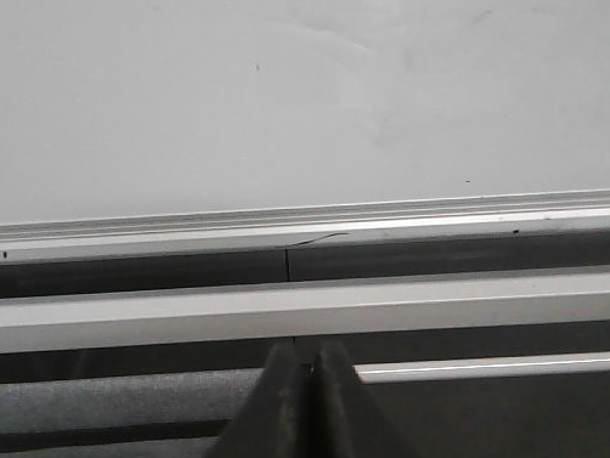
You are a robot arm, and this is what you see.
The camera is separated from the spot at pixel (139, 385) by 327 millimeters.
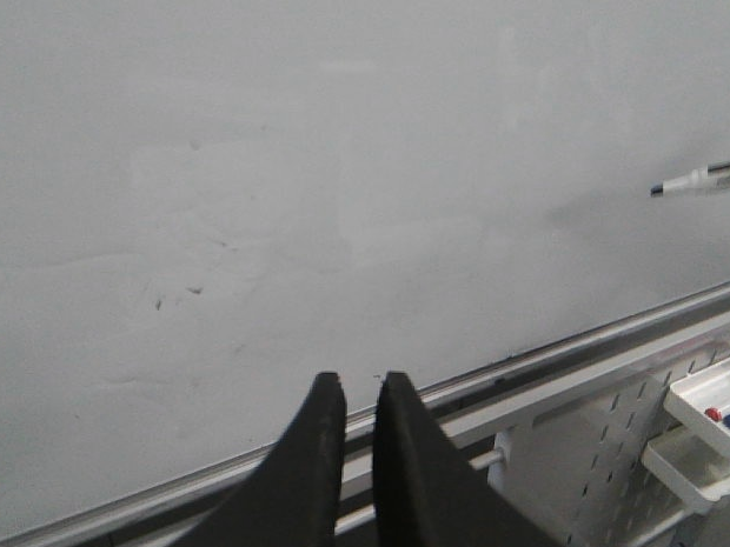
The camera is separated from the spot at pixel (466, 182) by 336 millimeters.
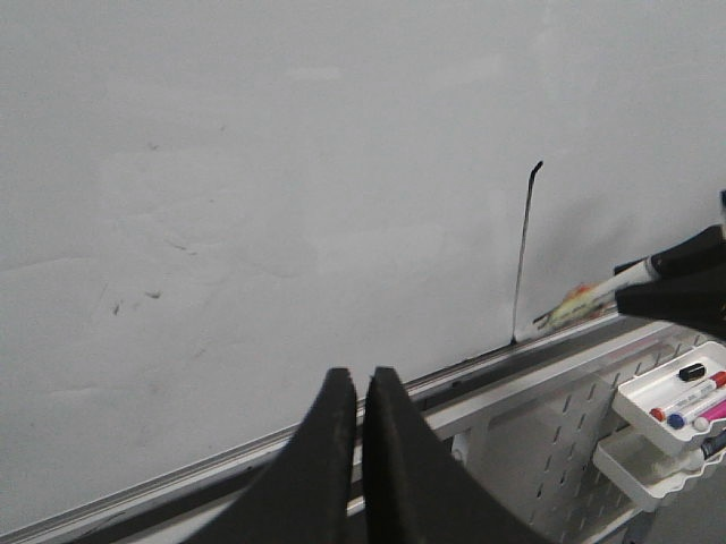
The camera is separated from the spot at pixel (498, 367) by 461 millimeters.
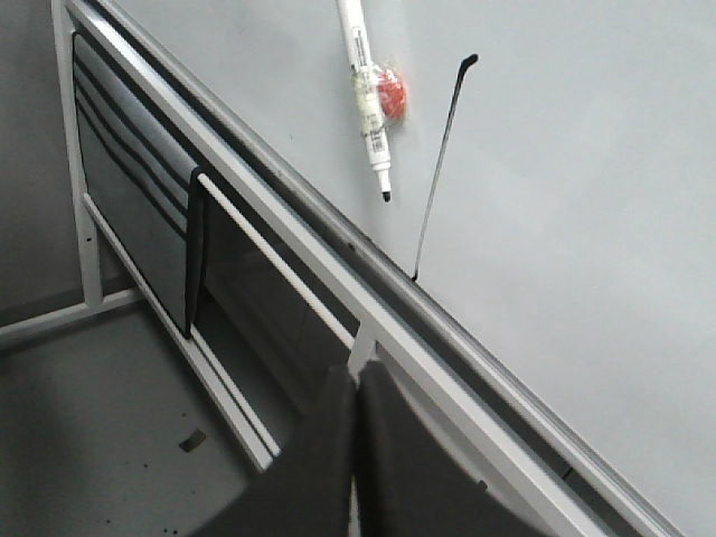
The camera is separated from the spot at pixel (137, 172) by 767 millimeters.
